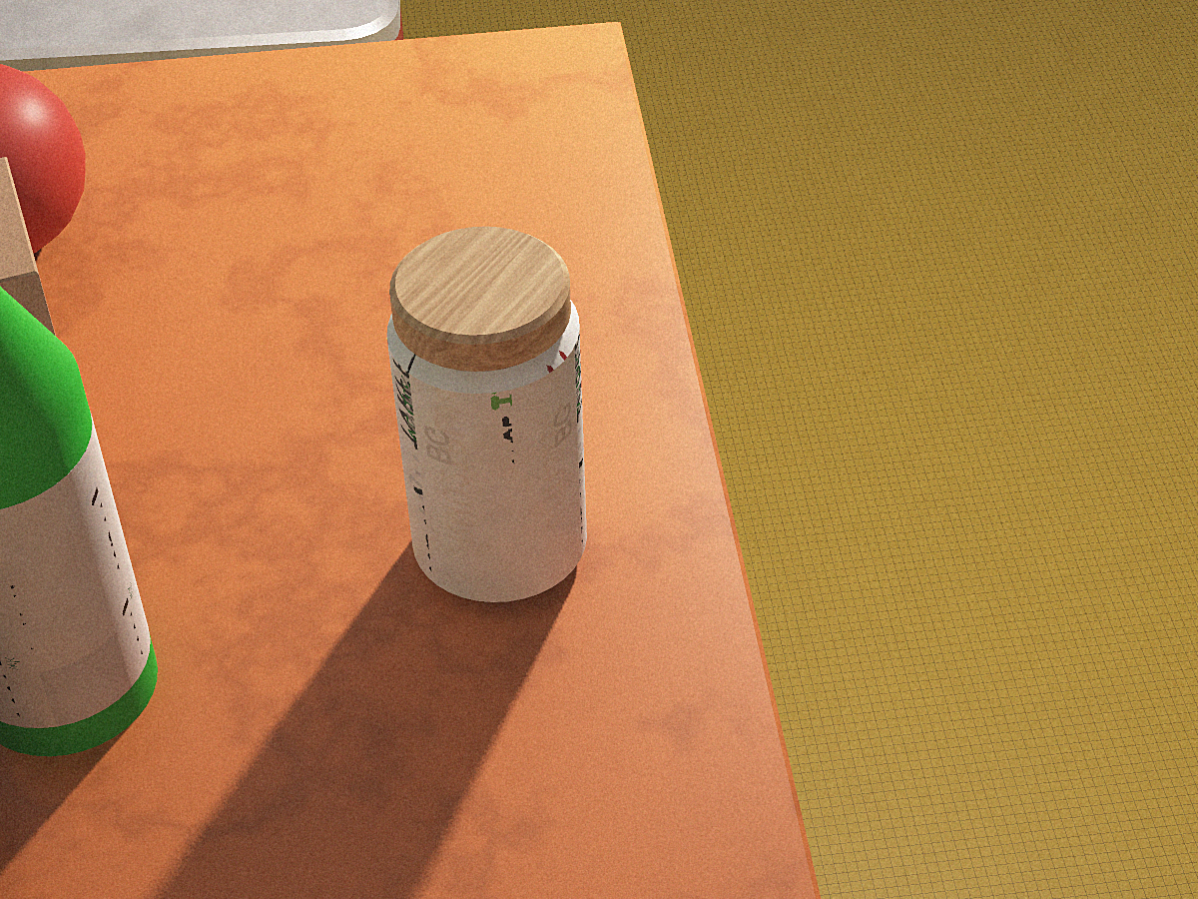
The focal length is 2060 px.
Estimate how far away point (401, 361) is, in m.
0.643
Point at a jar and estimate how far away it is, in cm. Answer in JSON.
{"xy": [489, 412], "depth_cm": 63.9}
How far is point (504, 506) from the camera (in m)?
0.669
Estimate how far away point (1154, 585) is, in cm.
176.6
